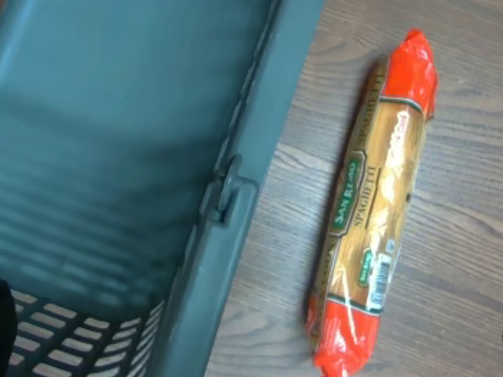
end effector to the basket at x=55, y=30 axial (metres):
0.370
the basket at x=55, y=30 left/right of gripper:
left
